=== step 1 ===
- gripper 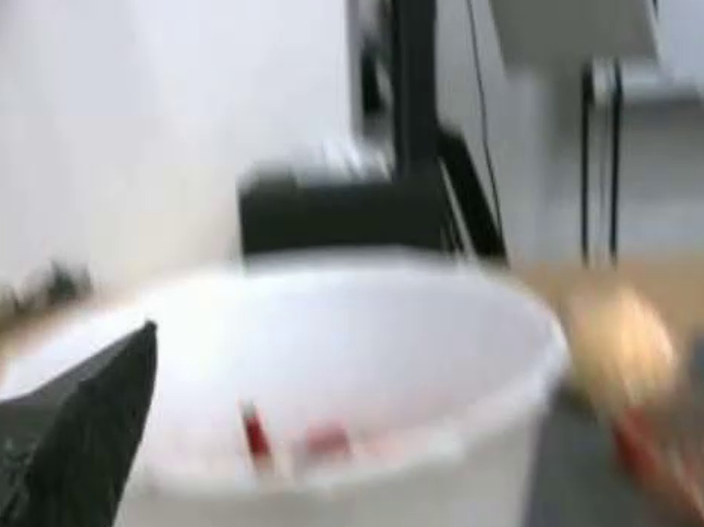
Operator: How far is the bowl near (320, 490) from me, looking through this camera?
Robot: Approximately 225 millimeters
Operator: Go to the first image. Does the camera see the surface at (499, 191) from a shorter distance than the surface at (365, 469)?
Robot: No
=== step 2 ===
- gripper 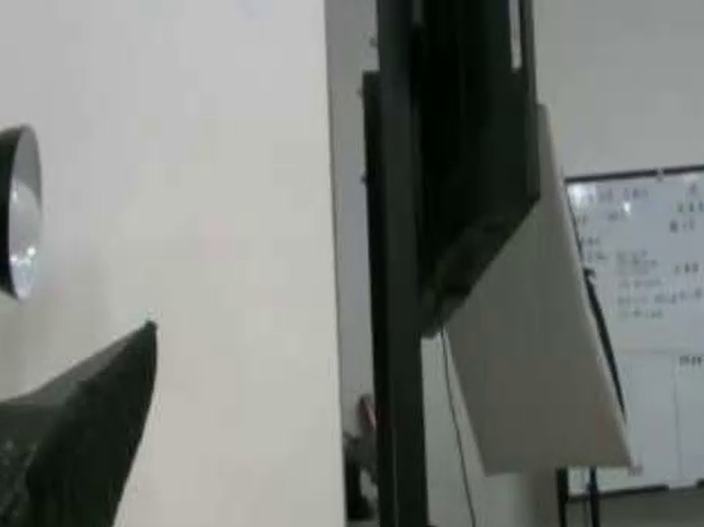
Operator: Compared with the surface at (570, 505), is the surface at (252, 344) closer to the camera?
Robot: Yes
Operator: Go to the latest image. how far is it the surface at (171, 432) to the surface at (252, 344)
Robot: Approximately 118 millimeters
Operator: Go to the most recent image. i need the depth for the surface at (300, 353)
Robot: Approximately 836 millimeters
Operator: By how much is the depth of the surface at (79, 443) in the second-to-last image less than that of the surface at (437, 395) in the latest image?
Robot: 2855 millimeters
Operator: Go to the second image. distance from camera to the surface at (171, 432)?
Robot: Approximately 823 millimeters
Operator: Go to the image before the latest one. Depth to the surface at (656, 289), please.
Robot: Approximately 720 millimeters
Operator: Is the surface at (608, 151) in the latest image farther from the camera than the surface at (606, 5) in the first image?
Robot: Yes
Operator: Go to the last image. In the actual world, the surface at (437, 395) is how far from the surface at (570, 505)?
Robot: Approximately 622 millimeters
